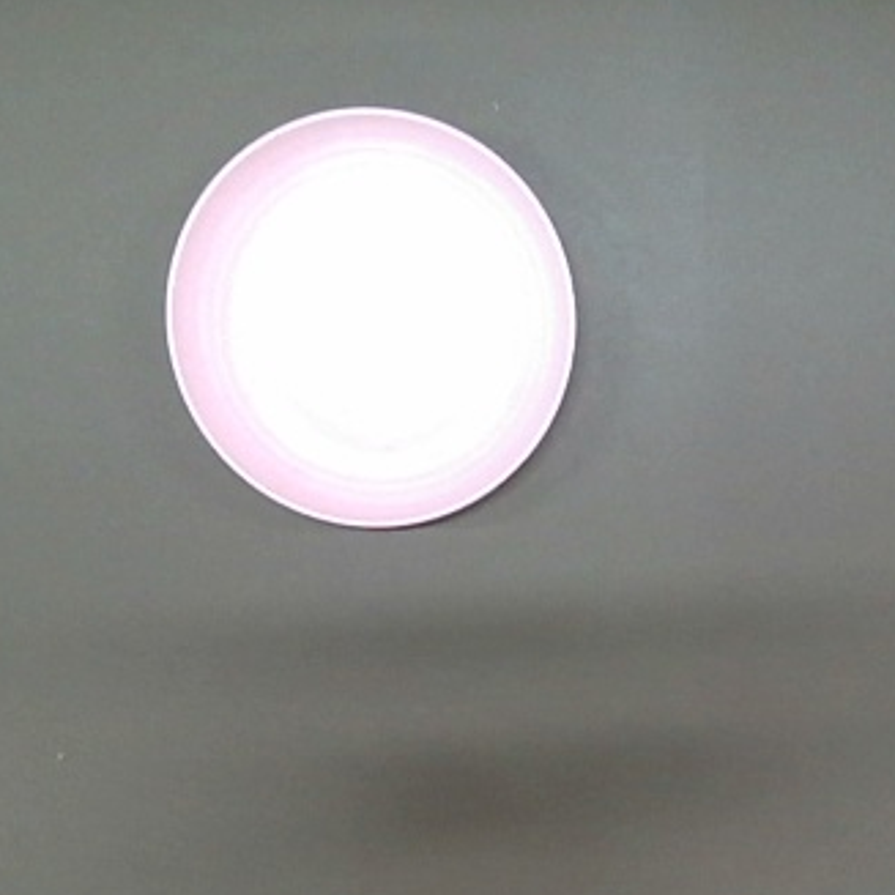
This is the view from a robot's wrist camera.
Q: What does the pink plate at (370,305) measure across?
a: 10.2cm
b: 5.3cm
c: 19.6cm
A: c
